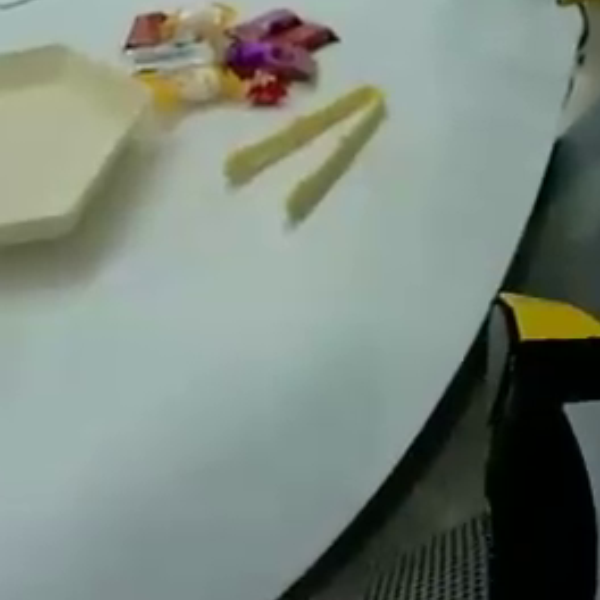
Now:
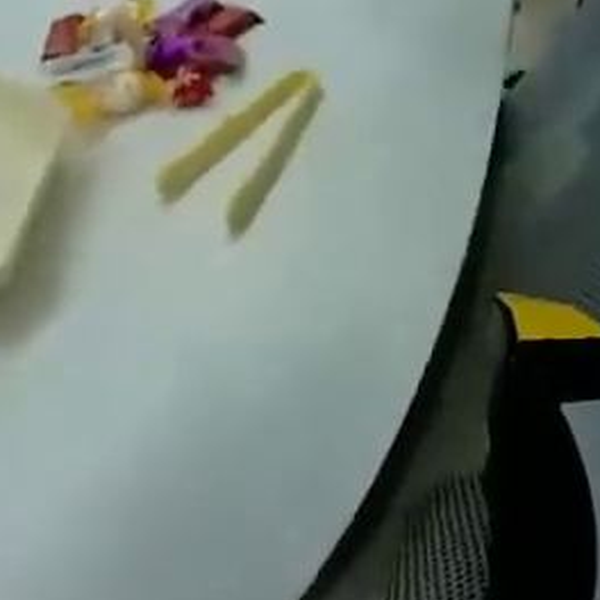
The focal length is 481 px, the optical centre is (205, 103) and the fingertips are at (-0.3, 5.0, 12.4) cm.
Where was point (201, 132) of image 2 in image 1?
[271, 129]
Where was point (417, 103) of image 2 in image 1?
[475, 130]
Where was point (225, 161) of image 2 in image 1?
[291, 157]
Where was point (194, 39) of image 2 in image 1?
[273, 46]
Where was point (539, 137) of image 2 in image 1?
[587, 178]
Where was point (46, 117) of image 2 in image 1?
[126, 95]
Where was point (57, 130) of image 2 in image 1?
[136, 109]
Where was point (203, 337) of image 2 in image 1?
[252, 313]
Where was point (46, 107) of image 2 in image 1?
[127, 87]
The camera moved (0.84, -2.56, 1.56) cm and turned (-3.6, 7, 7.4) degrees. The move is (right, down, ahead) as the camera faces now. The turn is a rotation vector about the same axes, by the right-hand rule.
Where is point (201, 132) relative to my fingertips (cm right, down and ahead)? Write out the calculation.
Match in image 1: (271, 129)
Lens distortion: small
With the camera's turn undone = (271, 129) rotated by (3.6, -7, -7.4) degrees = (213, 94)
Parallax in y = 94 - 132 = -38 px
Pixels from centre = 94 - 103 = -9 px
Depth = (focal length × move down - pixels from centre × move ahead) / parallax = (481 × (-2.56) - (-9) × 1.56) / (-38) = (-1231.36 - (-14.04)) / (-38) = -1217.32 / (-38) = 32.0 cm
Right of the camera = (x - centre x) × depth / focal length = (201 - 205) × 32.0 / 481 = -0.3 cm
Down from the camera = (y - centre y) × depth / focal length = (132 - 103) × 32.0 / 481 = 1.9 cm
Offset = (right, down, depth) - fingertips = (-0.3, 1.9, 32.0) - (-0.3, 5.0, 12.4) = (0.0, -3.1, 19.6) cm
Would the fingertips close on that exact spot? no
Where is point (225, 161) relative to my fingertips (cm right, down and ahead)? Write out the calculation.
Match in image 1: (291, 157)
Lens distortion: small
With the camera's turn undone = (291, 157) rotated by (3.6, -7, -7.4) degrees = (235, 119)
Parallax in y = 119 - 161 = -42 px
Pixels from centre = 119 - 103 = 16 px
Depth = (focal length × move down - pixels from centre × move ahead) / parallax = (481 × (-2.56) - 16 × 1.56) / (-42) = (-1231.36 - 24.96) / (-42) = -1256.32 / (-42) = 29.9 cm
Right of the camera = (x - centre x) × depth / focal length = (225 - 205) × 29.9 / 481 = 1.2 cm
Down from the camera = (y - centre y) × depth / focal length = (161 - 103) × 29.9 / 481 = 3.6 cm
Offset = (right, down, depth) - fingertips = (1.2, 3.6, 29.9) - (-0.3, 5.0, 12.4) = (1.5, -1.4, 17.5) cm
Would the fingertips close on that exact spot? no
